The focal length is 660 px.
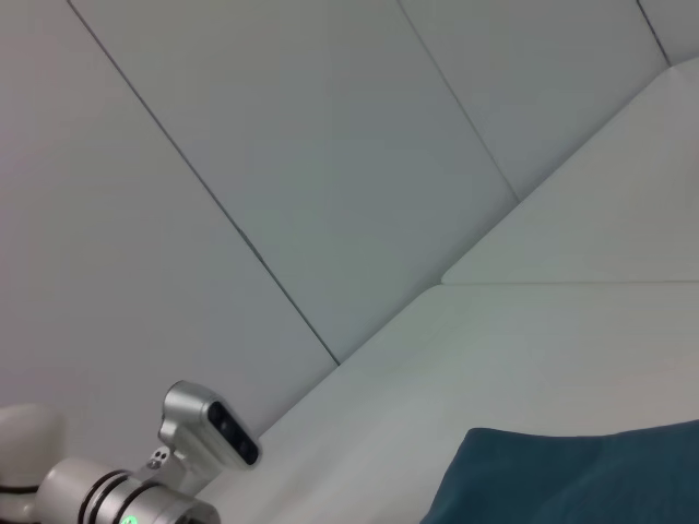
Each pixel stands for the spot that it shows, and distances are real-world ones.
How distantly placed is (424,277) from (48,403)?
1.749 ft

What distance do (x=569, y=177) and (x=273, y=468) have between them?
0.609 meters

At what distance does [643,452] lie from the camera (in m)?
0.422

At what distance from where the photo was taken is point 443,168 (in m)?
1.022

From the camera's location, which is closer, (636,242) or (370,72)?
(636,242)

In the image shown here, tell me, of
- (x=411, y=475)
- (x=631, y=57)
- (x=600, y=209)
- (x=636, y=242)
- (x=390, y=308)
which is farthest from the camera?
(x=631, y=57)

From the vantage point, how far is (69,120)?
80.0 centimetres

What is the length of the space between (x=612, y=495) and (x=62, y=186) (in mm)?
680

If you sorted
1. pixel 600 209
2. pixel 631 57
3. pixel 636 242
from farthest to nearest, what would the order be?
pixel 631 57 > pixel 600 209 > pixel 636 242

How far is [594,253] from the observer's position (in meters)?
0.734

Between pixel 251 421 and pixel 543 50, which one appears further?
pixel 543 50

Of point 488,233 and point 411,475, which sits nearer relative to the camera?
point 411,475

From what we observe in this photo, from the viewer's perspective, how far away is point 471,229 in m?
1.038

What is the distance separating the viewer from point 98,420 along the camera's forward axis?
81.3 cm

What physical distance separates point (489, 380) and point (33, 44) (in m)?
0.645

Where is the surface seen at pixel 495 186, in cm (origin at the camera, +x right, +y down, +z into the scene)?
(22.3, -12.6, 105.7)

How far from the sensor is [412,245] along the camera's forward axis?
0.999 m

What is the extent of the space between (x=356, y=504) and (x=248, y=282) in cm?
38.5

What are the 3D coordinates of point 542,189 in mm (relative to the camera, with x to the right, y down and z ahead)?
(292, -118, 1036)

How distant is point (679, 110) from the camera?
96.0 cm

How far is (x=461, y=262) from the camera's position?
3.213 ft

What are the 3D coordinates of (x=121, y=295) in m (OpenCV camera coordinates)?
(-0.290, 0.037, 0.825)

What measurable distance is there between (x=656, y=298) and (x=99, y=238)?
0.623m
